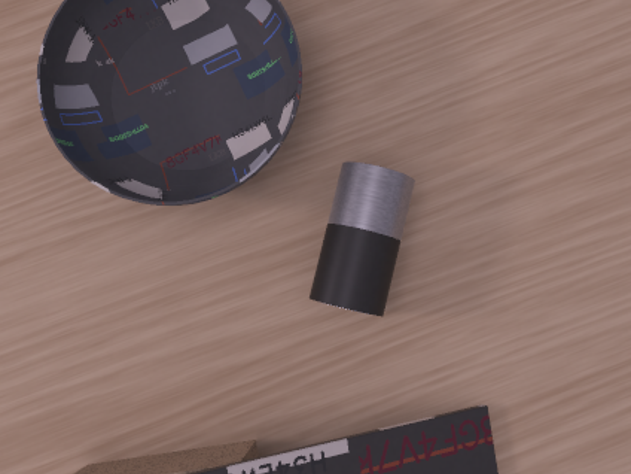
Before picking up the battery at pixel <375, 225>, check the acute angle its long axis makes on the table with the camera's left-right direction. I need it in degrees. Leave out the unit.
76
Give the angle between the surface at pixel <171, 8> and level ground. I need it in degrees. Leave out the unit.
40
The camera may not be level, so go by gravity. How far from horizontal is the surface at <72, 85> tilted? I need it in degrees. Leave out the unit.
56
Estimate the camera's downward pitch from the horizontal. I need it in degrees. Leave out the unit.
85
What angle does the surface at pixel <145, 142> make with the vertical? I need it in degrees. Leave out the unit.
90
